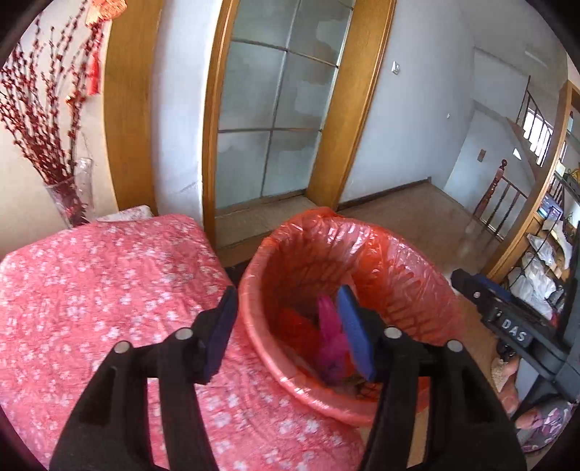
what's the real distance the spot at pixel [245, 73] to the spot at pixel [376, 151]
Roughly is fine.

45 inches

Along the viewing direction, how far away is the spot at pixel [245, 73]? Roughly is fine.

36 inches

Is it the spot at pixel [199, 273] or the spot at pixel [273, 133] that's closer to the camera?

The spot at pixel [199, 273]

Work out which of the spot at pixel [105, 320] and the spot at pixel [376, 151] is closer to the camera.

The spot at pixel [105, 320]

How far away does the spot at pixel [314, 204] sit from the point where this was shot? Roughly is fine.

69 inches

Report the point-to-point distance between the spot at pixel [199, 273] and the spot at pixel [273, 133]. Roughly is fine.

49 inches

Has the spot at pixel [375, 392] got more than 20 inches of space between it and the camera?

No

